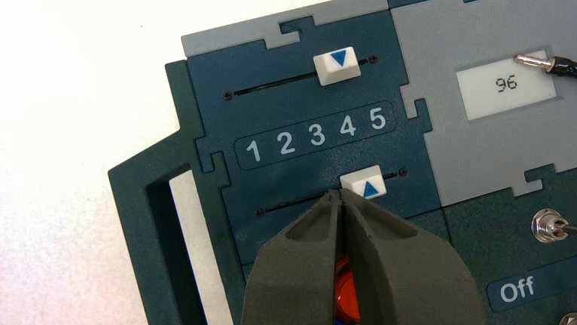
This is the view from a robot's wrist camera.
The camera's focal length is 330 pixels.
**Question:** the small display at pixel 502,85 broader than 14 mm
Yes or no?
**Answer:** yes

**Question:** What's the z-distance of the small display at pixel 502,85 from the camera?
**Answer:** 6 in

